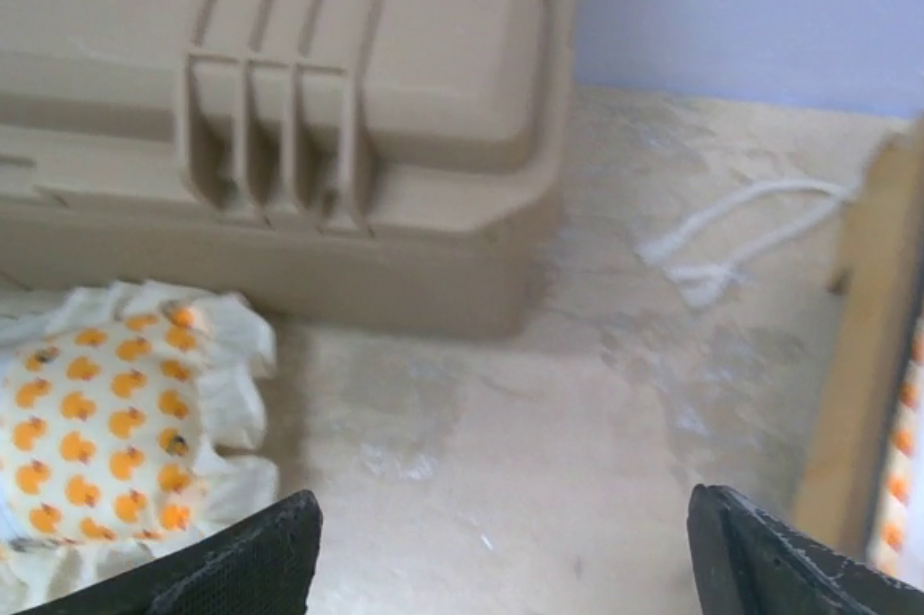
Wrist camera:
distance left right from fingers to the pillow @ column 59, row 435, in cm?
23.7 centimetres left
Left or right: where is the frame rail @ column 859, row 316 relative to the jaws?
right
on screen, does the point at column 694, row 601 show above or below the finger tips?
below
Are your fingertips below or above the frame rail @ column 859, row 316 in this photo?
below
